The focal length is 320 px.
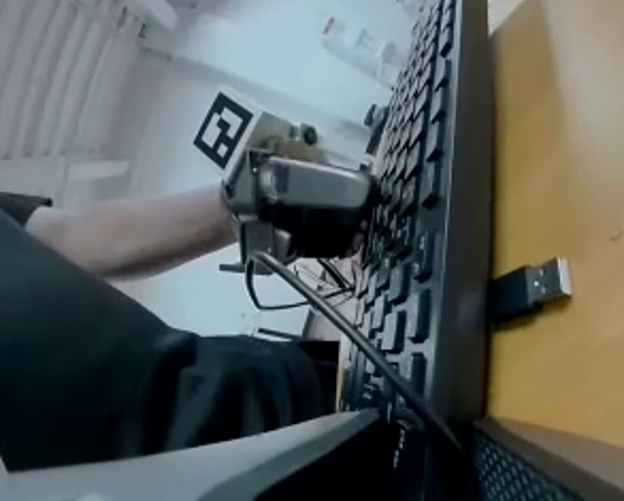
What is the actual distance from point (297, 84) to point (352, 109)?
2.258 ft

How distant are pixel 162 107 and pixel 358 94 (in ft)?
7.449

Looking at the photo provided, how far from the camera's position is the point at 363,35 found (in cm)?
319.3

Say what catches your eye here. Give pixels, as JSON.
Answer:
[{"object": "keyboard", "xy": [441, 195]}, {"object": "USB plug", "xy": [533, 286]}]

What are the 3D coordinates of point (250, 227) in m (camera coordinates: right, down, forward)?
(-0.055, -0.021, 0.299)

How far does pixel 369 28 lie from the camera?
10.938 feet

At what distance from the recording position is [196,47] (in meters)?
3.357

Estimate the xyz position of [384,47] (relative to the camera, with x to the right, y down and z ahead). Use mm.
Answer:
(667, -2264, 3199)

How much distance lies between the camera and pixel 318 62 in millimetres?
3454

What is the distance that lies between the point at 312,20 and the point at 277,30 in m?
0.404

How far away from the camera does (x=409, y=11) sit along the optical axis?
10.520 feet

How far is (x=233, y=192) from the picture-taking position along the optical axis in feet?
0.902

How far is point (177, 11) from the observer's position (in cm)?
323.6

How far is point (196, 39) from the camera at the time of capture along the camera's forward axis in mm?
3336

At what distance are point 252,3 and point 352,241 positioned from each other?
4166mm
